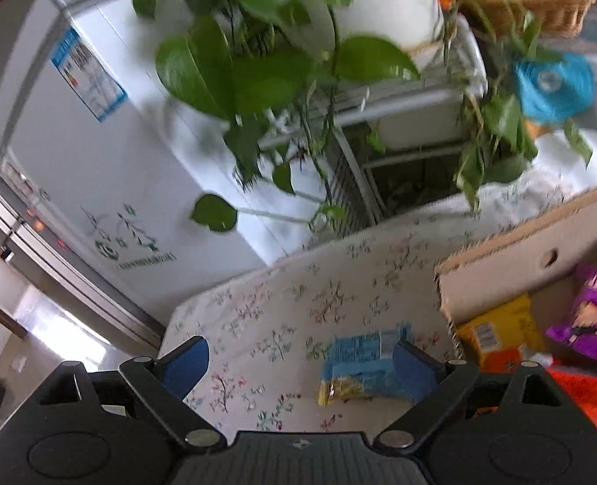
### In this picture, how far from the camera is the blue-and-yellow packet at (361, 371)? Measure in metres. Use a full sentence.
The blue-and-yellow packet at (361, 371) sits 0.241 m from the camera.

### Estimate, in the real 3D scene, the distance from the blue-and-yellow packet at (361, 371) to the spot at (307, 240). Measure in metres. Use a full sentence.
The actual distance between the blue-and-yellow packet at (361, 371) and the spot at (307, 240) is close to 0.279 m.

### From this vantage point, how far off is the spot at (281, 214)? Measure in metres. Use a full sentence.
The camera is separated from the spot at (281, 214) by 0.454 m.

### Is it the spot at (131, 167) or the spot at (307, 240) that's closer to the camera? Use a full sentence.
Of the spot at (131, 167) and the spot at (307, 240), the lower depth value goes to the spot at (131, 167).

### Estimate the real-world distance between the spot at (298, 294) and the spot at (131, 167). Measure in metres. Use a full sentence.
Measured in 3D, the distance from the spot at (298, 294) to the spot at (131, 167) is 0.247 m.

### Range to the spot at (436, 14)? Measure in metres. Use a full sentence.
The camera depth at the spot at (436, 14) is 0.242 m.

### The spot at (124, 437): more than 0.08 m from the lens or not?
no

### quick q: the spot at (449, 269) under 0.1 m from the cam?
no

